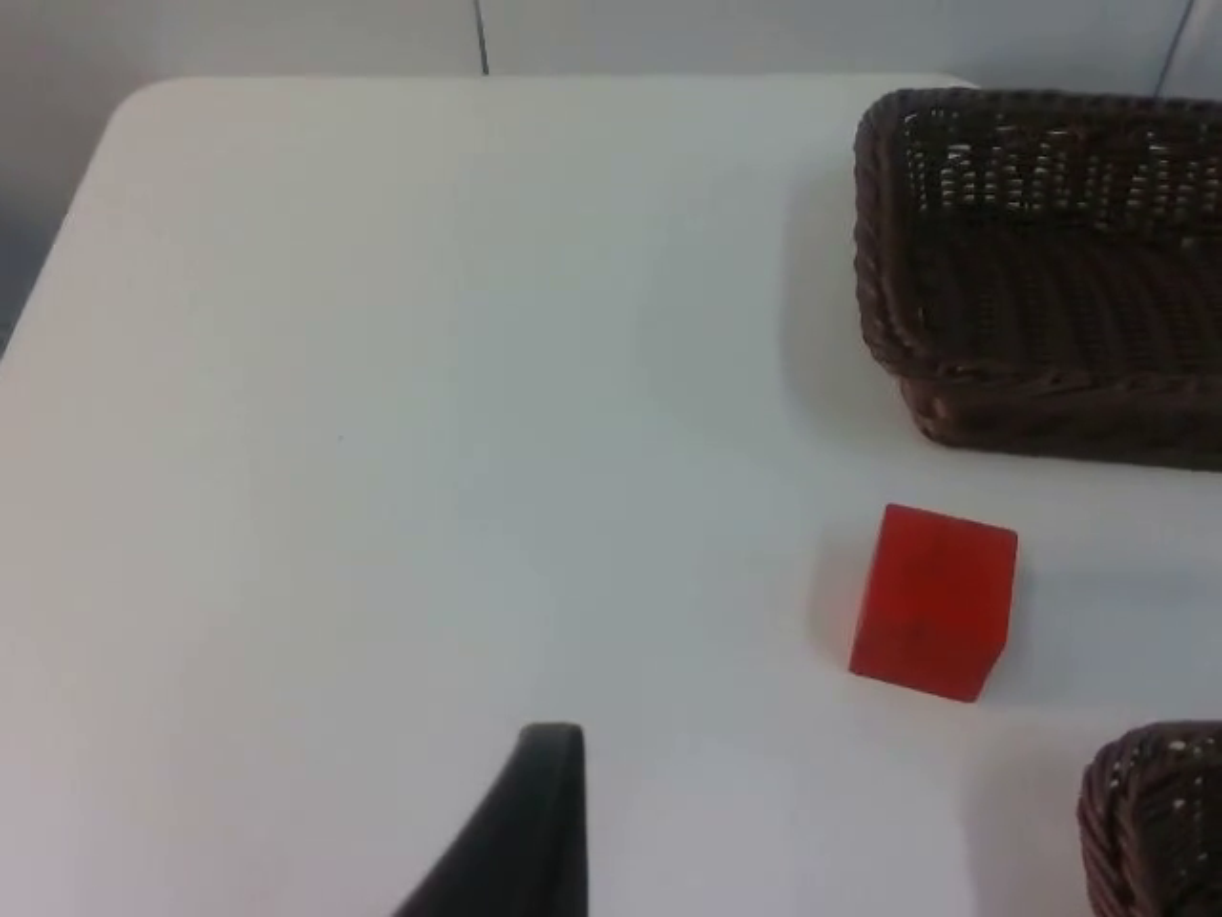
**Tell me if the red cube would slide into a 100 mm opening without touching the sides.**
Yep.

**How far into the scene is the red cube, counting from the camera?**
417 mm.

